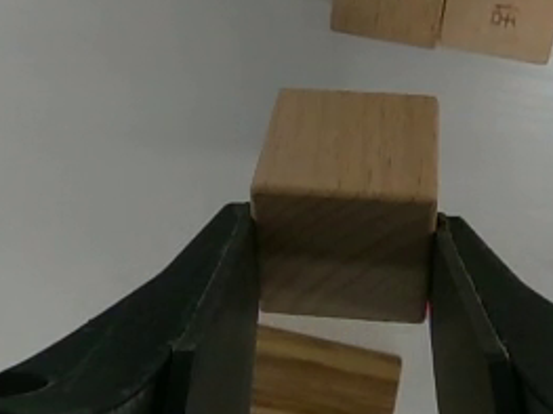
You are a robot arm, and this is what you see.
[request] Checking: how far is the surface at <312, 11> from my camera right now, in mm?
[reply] 195 mm
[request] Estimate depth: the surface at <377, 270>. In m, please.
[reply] 0.138 m
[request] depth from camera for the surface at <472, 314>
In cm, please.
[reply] 9.6 cm
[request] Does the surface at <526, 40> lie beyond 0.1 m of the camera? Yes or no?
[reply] yes
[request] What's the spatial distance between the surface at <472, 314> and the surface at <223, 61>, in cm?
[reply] 13.1 cm
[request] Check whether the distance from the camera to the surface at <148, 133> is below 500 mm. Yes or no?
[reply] yes
